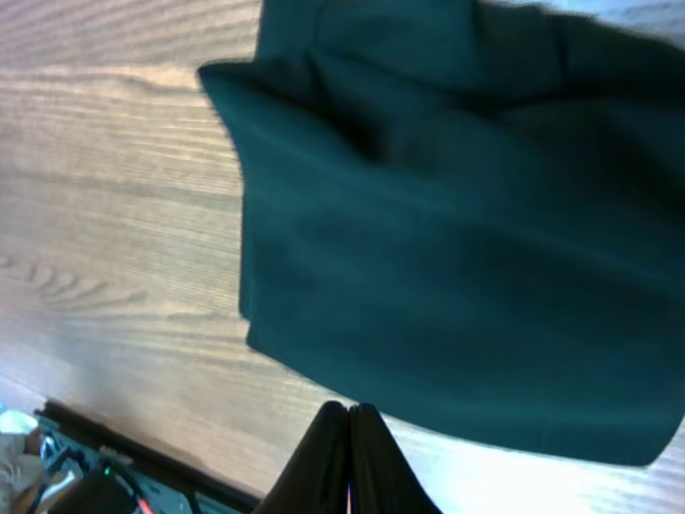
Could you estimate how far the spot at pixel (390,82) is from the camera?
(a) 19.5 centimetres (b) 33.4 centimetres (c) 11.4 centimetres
a
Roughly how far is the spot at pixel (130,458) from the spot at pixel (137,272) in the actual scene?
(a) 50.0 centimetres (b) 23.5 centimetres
b
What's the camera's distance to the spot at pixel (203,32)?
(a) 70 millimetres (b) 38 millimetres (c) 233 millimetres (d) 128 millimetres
c
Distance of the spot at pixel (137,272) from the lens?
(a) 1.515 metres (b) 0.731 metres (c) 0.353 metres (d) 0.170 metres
c
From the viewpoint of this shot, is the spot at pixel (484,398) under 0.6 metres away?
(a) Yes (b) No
a
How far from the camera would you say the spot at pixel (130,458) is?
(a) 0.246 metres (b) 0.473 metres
b
